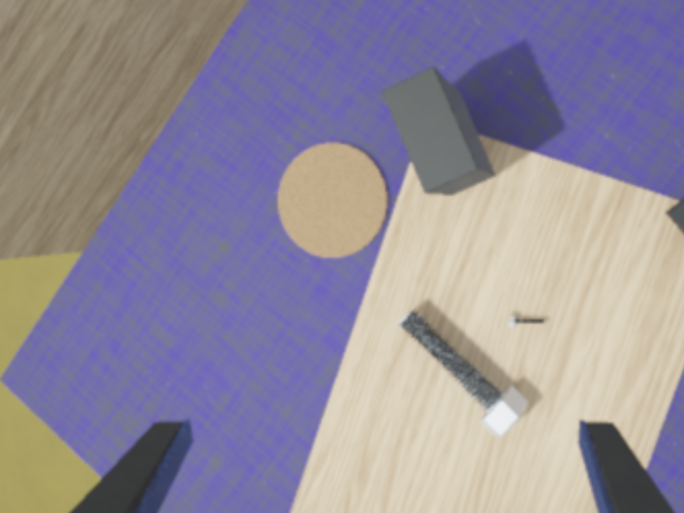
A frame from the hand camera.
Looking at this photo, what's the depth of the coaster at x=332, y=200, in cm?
51.8 centimetres
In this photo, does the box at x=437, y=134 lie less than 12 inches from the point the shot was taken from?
Nope
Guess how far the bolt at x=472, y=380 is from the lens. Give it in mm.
472 millimetres
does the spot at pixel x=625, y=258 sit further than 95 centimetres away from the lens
Nope
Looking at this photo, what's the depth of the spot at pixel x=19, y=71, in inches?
25.4 inches
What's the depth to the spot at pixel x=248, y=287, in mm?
553 millimetres
